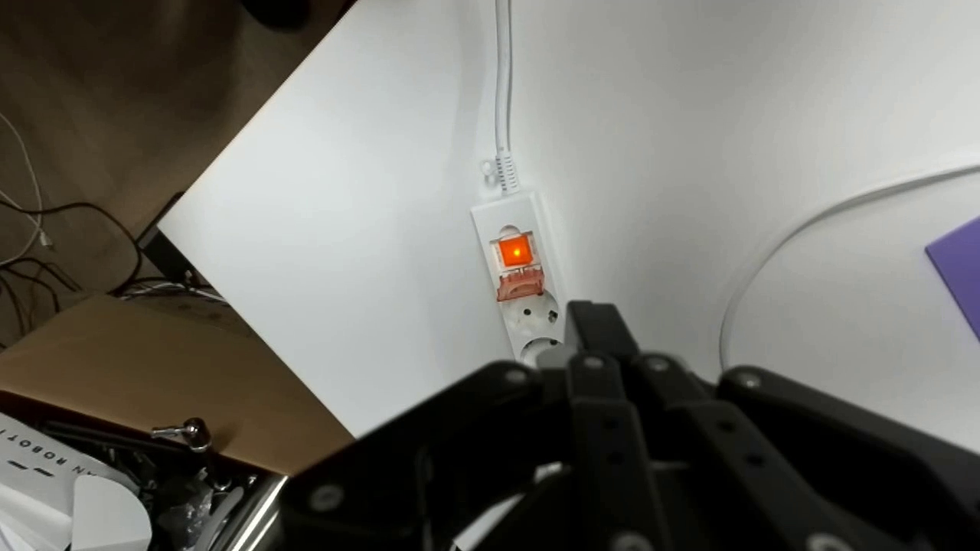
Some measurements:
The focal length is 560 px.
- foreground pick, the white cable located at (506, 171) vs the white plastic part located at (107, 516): the white cable
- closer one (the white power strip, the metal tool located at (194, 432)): the white power strip
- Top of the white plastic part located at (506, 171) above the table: 1 inch
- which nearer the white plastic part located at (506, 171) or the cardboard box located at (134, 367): the white plastic part
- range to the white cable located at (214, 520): 35 inches
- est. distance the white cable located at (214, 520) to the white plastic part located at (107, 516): 6 inches
